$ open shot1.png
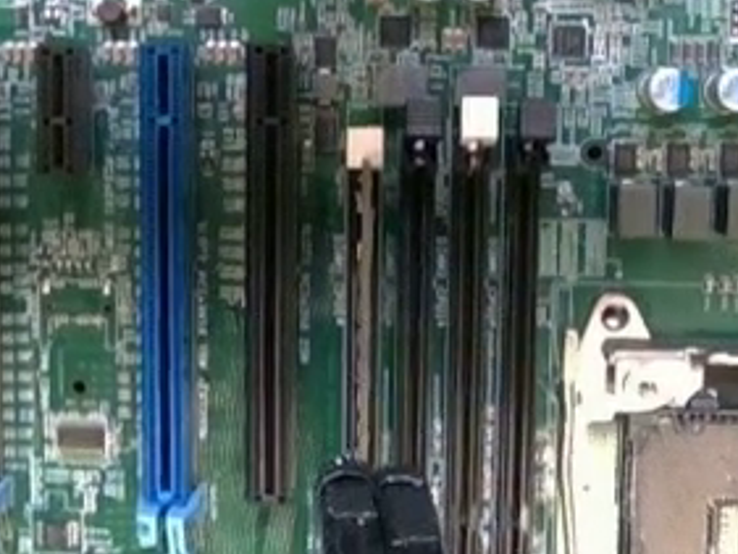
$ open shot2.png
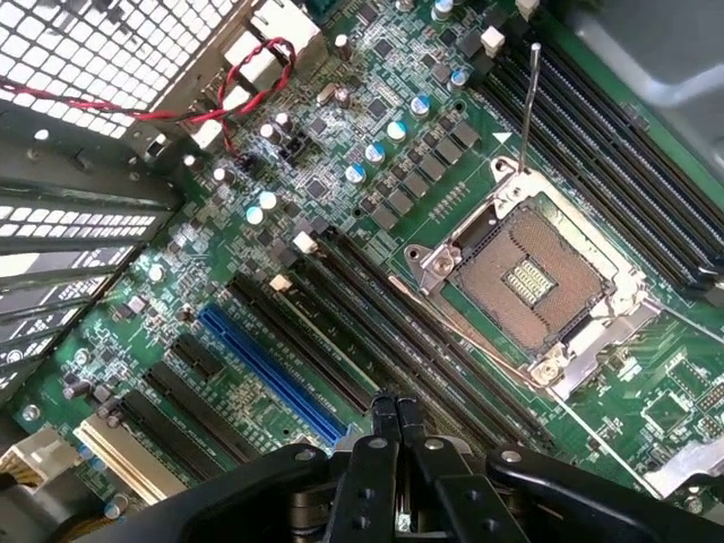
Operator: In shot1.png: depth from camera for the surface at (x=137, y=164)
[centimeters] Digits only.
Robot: 20.4
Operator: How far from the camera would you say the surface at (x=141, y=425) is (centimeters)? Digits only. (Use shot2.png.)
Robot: 21.3
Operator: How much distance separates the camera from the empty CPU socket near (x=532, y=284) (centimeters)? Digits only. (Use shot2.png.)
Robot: 20.7
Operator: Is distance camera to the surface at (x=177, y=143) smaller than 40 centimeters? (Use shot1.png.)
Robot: Yep.
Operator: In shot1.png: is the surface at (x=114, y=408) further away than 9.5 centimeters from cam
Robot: Yep.
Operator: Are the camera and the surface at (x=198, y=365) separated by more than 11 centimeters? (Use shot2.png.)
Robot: Yep.
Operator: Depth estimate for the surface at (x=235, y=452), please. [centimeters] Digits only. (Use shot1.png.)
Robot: 21.3
